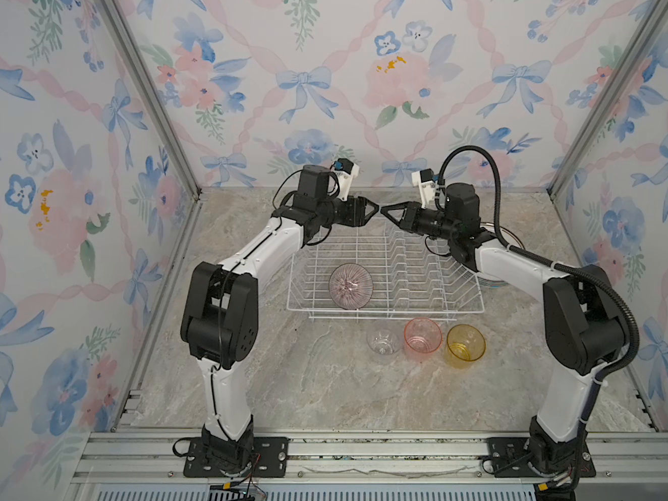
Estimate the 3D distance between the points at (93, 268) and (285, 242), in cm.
45.4
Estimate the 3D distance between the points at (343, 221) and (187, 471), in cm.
58.7
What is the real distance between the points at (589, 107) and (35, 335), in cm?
135.1
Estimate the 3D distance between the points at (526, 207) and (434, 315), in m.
0.500
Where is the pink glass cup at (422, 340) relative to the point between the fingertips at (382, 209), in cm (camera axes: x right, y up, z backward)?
9.7, -31.3, -1.4
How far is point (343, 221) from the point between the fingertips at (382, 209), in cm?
10.6
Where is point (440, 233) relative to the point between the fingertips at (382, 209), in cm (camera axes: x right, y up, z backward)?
11.8, -5.6, 8.5
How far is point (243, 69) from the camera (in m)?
0.956
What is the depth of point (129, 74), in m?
0.917
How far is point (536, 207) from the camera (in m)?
1.191
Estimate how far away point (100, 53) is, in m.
0.810
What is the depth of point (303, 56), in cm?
93.2
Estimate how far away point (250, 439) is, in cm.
67.7
